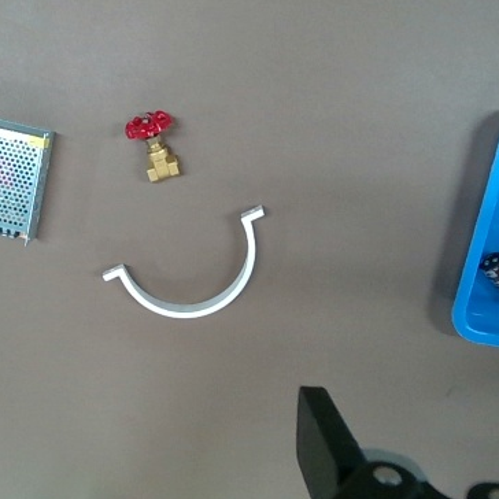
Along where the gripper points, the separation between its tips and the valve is 409 mm.
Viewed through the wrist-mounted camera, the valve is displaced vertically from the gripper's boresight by 119 mm up.
